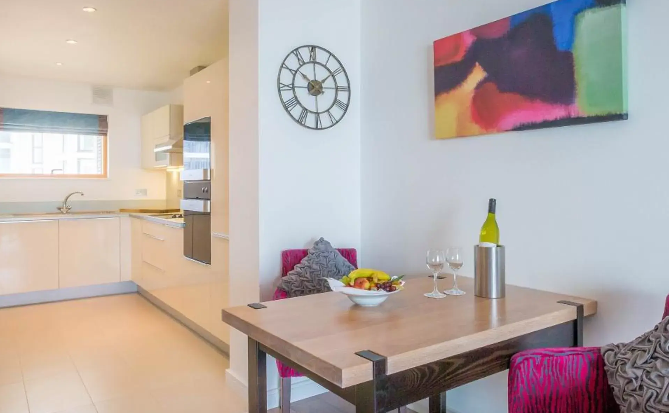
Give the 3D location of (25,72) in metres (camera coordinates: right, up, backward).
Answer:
(-3.13, 1.36, -5.17)

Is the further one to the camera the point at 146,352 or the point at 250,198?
the point at 146,352

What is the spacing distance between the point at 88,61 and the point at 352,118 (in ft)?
9.63

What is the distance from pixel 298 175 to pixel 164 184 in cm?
388

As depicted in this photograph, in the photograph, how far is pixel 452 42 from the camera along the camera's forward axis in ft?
8.18

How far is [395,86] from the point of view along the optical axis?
291 cm

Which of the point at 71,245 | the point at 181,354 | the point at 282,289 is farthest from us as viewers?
the point at 71,245

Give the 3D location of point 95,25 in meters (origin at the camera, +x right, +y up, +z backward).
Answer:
(-1.72, 1.31, -3.68)

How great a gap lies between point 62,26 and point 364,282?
3.21m

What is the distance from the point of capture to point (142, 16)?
351 centimetres

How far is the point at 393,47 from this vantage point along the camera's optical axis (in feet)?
9.54

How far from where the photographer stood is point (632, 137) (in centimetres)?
186

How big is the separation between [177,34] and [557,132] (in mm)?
2961

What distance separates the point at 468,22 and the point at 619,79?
845mm

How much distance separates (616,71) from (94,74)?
494 centimetres

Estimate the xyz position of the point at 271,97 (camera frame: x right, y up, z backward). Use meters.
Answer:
(-0.35, 0.60, -2.81)

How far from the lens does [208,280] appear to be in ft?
12.0

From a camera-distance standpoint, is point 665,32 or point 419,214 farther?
point 419,214

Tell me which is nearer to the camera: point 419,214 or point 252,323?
point 252,323

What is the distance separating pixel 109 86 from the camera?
19.1ft

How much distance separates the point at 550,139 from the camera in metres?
2.13

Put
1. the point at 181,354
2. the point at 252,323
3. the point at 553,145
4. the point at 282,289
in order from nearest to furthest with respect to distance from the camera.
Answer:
1. the point at 252,323
2. the point at 553,145
3. the point at 282,289
4. the point at 181,354

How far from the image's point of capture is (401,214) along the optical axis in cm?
289
